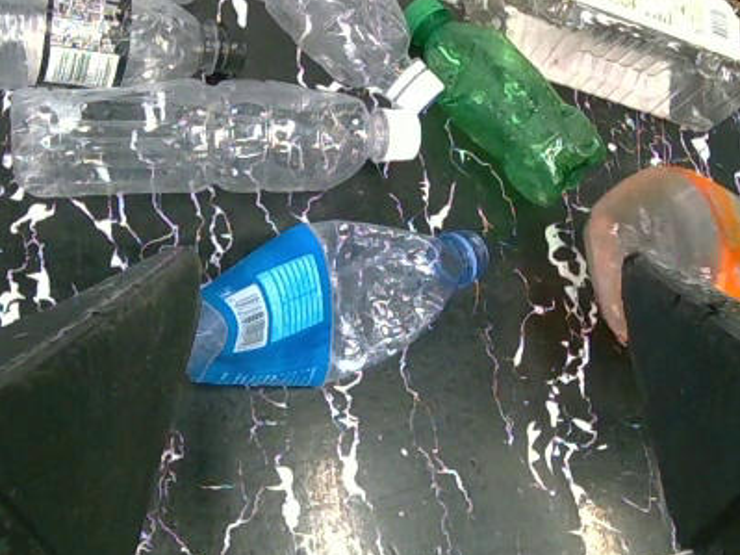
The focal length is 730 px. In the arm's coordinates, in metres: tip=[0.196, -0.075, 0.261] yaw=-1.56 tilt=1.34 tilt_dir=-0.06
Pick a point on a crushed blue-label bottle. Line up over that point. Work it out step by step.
Crushed blue-label bottle: pixel (312, 303)
Going straight down, the gripper lands at: (257, 422)
Error right in the picture ≈ 0.016 m
Error up in the picture ≈ 0.048 m
Picture right, in the arm's axes = (cos(yaw), sin(yaw)) = (cos(-1.56), sin(-1.56)) = (0.011, -1.000)
Picture up, in the arm's axes = (-sin(yaw), cos(yaw)) = (1.000, 0.011)
Move = error right × picture right + error up × picture up = 0.016 × (0.011, -1.000) + 0.048 × (1.000, 0.011) = (0.048, -0.015) m
New position = tip + move = (0.196, -0.075) + (0.048, -0.015) = (0.244, -0.090) m
Length of the move = √(0.048² + (-0.015)²) = 0.050 m
Already lined up (within 0.02 m)? 0.050 ≥ 0.02, so no
